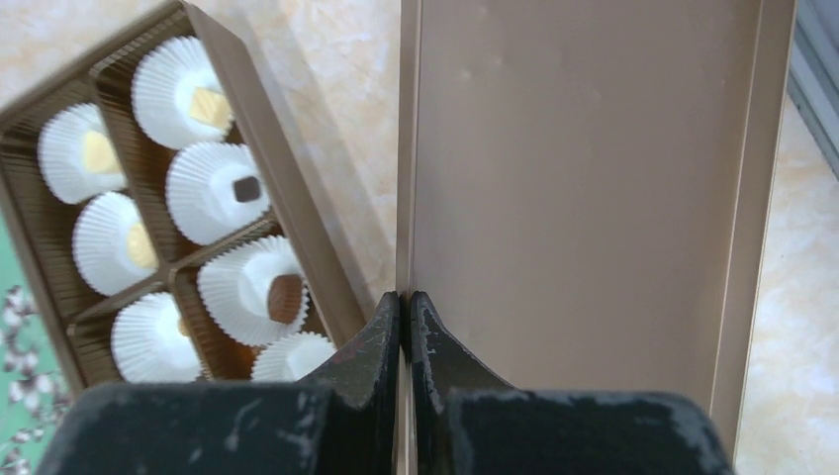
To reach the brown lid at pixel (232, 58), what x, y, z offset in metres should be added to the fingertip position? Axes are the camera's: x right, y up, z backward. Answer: (-0.128, 0.148, -0.149)
